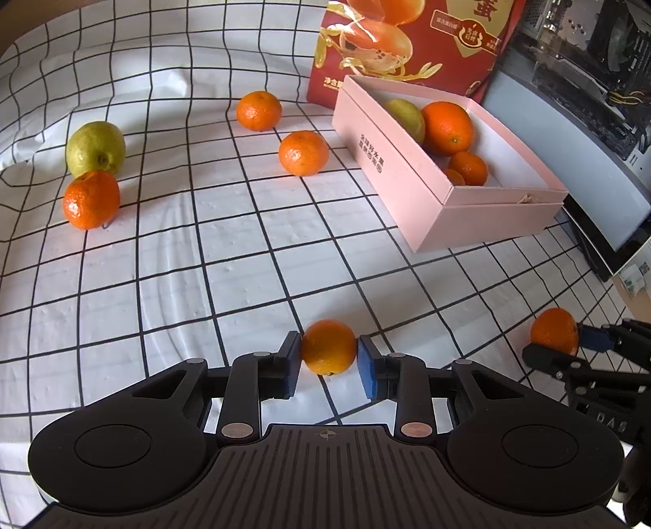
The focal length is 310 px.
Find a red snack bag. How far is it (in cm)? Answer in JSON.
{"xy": [407, 41], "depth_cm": 26.9}
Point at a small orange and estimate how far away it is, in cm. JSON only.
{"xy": [328, 346], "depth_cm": 13.8}
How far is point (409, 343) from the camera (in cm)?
18.3
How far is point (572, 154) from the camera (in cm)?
27.8
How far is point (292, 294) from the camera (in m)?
0.189
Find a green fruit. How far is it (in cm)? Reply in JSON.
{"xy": [96, 147], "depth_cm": 17.8}
